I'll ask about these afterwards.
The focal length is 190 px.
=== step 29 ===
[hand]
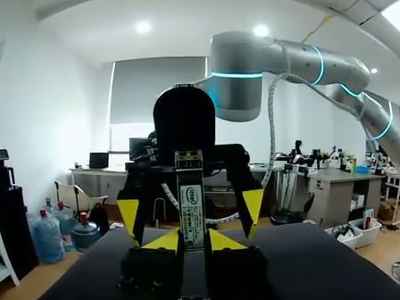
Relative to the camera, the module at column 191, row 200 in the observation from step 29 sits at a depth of 0.10m.
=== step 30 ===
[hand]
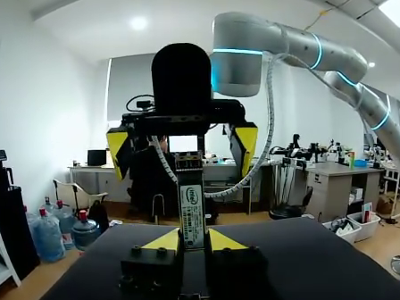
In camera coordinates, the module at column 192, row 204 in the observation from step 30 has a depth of 0.11m.
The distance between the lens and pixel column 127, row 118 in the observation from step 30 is 0.20m.
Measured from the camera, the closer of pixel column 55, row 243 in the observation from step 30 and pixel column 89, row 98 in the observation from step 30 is pixel column 55, row 243 in the observation from step 30.
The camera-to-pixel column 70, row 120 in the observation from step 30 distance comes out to 2.29m.
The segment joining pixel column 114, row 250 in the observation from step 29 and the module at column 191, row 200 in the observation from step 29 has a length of 0.43m.
